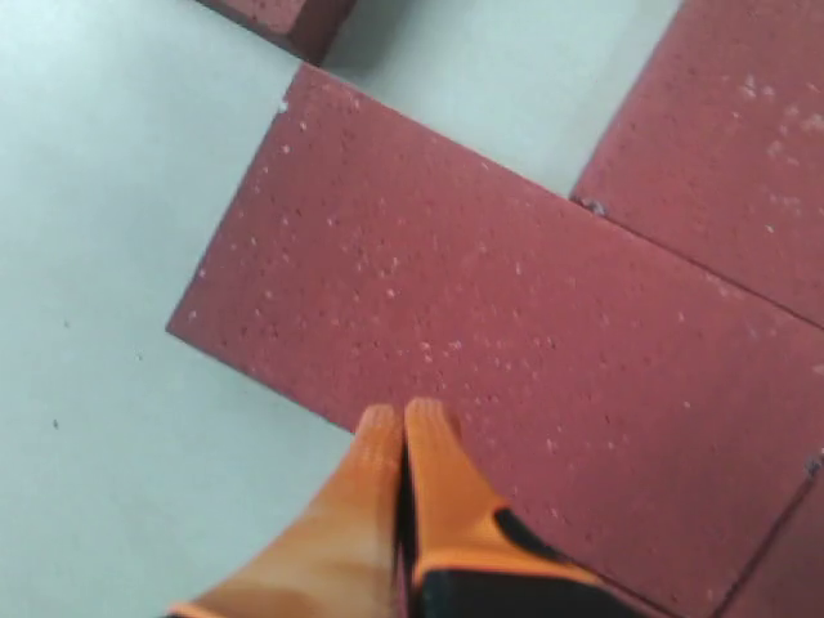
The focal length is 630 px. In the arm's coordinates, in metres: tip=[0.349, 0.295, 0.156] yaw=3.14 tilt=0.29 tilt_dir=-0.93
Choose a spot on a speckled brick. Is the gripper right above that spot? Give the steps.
Speckled brick: at (515, 335)
Spot straight below the gripper: (459, 326)
Error right in the image: about 0.021 m
Error up in the image: about -0.002 m
Image right, in the arm's axes = (cos(yaw), sin(yaw)) = (cos(3.14), sin(3.14)) = (-1.000, 0.002)
Image up, in the arm's axes = (-sin(yaw), cos(yaw)) = (-0.002, -1.000)
Move = error right * image right + error up * image up = 0.021 * (-1.000, 0.002) + (-0.002) * (-0.002, -1.000) = (-0.021, 0.002) m
Goal = tip + move = (0.349, 0.295) + (-0.021, 0.002) = (0.328, 0.297) m
Length of the move = sqrt((-0.021)^2 + 0.002^2) = 0.021 m
Lined up (within 0.02 m)? 0.021 >= 0.02, so no
